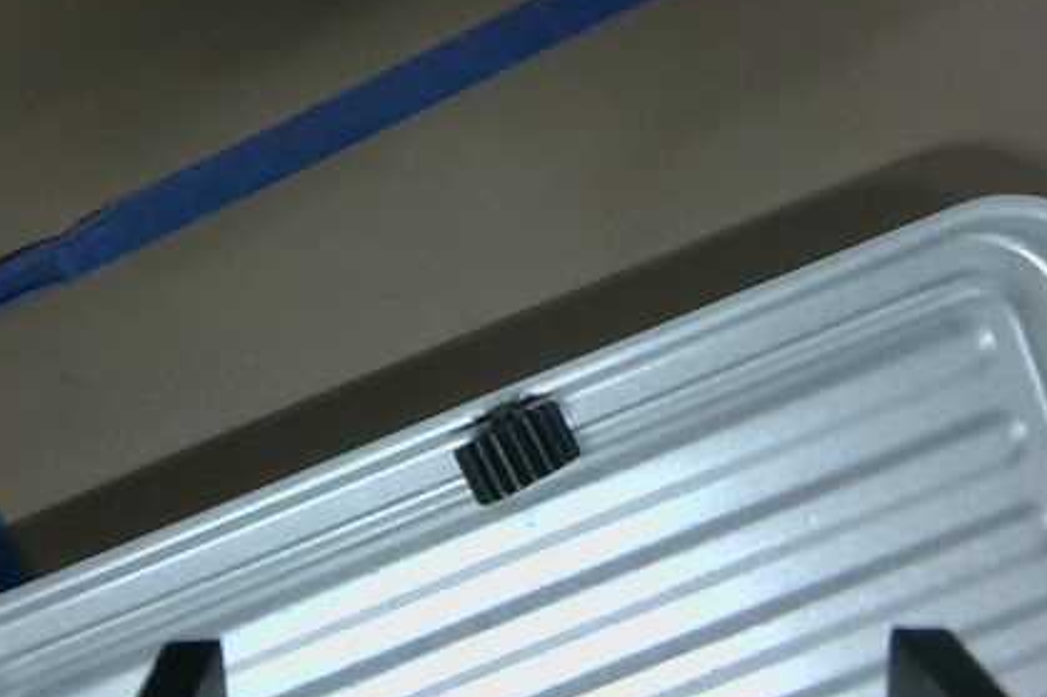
A gripper closing on the small black toothed gear near (518, 455) needs an opening of about 22 mm.
Taking depth into account, the small black toothed gear near (518, 455) and the ribbed metal tray near (908, 375) are 77 mm apart.
